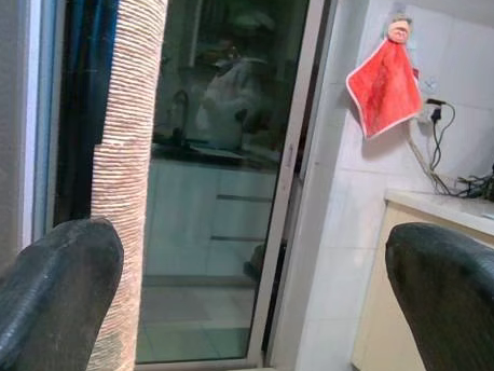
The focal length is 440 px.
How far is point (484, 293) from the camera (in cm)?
6.8
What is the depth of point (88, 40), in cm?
13.7
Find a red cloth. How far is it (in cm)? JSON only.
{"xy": [382, 86], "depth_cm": 119.7}
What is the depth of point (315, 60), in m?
1.297
